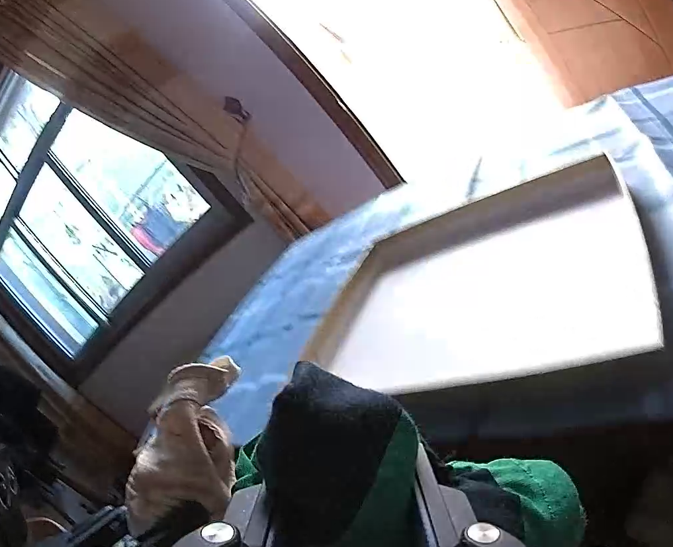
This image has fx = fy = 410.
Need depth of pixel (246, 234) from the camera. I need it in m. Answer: Its depth is about 1.65 metres.
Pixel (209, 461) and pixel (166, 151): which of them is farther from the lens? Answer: Pixel (166, 151) is the more distant one.
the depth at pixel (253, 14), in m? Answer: The depth is 1.24 metres.
